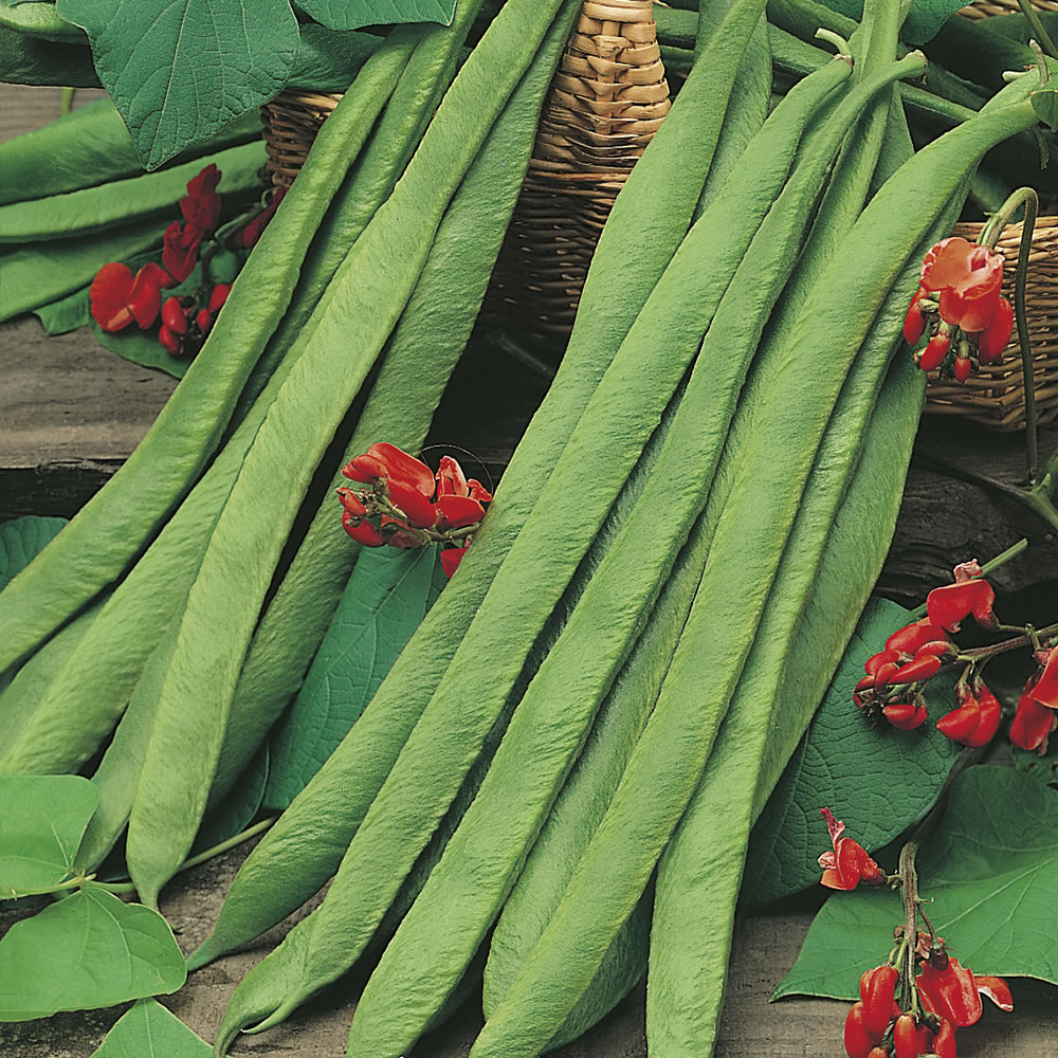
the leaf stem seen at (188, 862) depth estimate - 44.7 centimeters
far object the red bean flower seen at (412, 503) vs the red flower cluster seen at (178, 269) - the red flower cluster
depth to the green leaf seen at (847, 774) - 43.3 centimeters
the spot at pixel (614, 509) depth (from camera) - 42.7 centimeters
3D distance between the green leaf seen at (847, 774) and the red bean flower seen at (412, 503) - 11.9 centimeters
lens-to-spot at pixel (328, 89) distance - 47.7 centimeters
